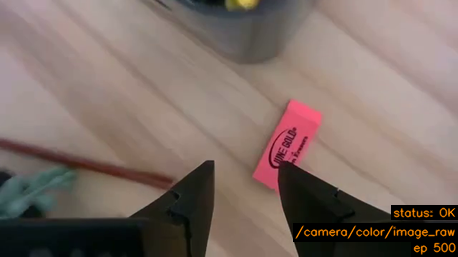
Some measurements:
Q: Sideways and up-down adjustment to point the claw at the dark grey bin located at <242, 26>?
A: left 0.001 m, up 0.065 m
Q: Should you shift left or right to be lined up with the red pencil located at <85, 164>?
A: left
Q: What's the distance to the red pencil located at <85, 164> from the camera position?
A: ~0.157 m
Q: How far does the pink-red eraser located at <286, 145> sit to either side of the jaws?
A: right 0.024 m
